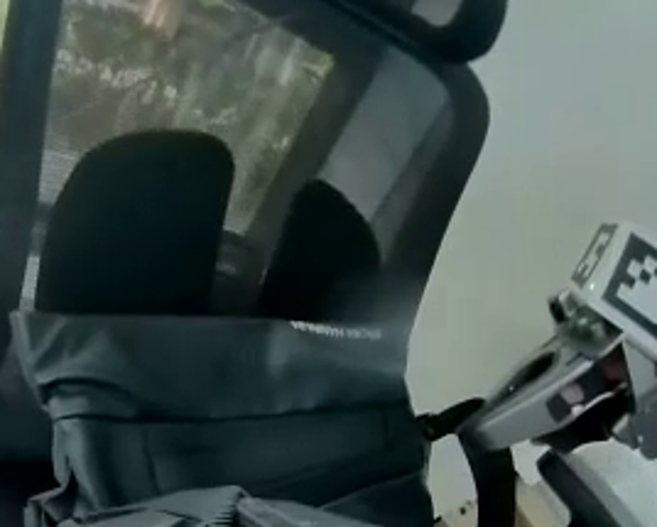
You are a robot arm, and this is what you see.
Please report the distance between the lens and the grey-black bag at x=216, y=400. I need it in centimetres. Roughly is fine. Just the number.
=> 20
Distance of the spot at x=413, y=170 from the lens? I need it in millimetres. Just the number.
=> 433
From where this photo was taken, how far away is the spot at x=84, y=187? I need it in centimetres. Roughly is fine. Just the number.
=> 22
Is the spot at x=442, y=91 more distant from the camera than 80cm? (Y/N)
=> N
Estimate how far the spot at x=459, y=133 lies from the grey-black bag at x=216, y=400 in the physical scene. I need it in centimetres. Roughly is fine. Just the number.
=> 43
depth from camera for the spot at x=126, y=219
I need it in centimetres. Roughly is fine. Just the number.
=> 24
